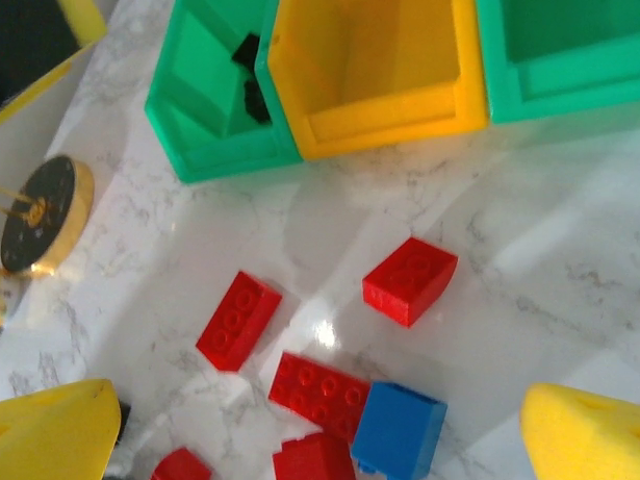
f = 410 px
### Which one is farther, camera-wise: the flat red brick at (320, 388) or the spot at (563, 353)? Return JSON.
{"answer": "flat red brick at (320, 388)"}

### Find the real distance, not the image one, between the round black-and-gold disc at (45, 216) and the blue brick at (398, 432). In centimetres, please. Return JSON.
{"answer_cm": 46.7}

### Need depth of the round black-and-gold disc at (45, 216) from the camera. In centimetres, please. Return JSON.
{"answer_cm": 47.0}

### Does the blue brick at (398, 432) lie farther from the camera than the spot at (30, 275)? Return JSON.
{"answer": false}

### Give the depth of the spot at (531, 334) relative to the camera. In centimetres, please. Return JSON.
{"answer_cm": 20.7}

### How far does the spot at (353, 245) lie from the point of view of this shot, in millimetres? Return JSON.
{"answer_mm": 275}

